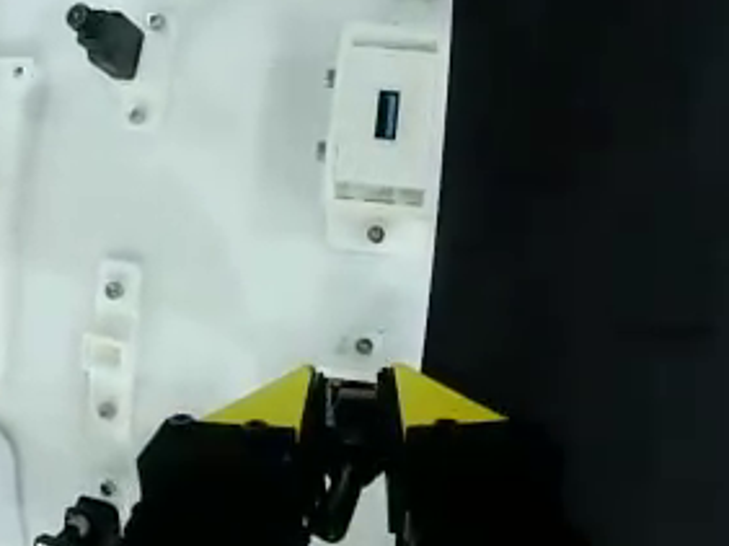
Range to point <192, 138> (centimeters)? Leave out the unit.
15.2
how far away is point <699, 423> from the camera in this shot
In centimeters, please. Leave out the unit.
15.4
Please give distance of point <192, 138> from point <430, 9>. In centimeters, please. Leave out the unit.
8.0
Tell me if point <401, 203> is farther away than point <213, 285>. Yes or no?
No.
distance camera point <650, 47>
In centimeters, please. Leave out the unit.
15.0
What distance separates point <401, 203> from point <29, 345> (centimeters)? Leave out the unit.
13.0
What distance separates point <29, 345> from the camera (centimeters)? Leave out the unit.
15.7
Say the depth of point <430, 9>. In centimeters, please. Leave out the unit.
14.7
